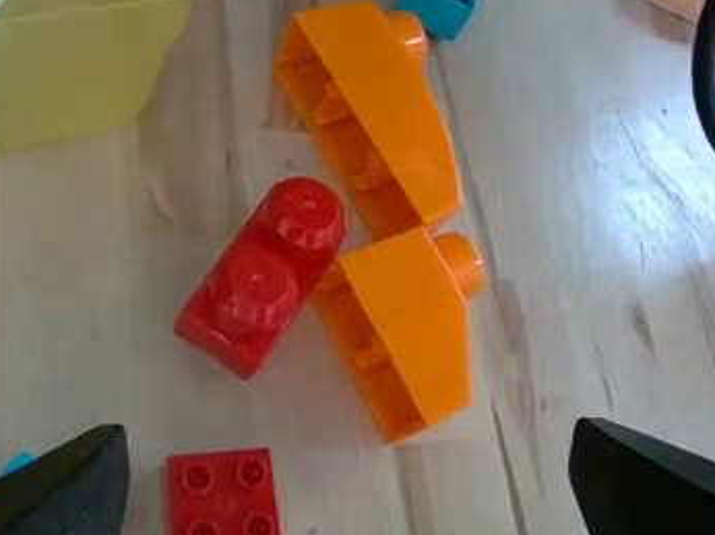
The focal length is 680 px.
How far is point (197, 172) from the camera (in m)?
0.253
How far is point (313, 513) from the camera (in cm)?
22.4
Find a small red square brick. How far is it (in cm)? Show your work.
Position in the image: (224, 502)
Endpoints: (166, 512), (275, 502)
Size in pixels = sqrt((275 - 166)^2 + (512 - 502)^2) = 109 px
Real size ≈ 3.2 cm
Depth = focal length * real size / size in pixels = 680 * 3.2 / 109 = 20.0 cm
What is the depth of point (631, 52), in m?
0.352
